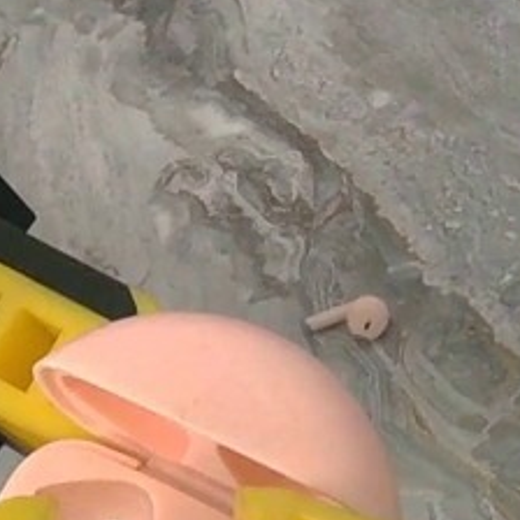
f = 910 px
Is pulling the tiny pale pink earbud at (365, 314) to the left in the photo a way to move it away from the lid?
No
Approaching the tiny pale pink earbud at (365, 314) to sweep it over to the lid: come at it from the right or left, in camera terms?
Right
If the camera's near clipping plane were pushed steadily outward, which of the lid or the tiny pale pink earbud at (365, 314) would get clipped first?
The lid
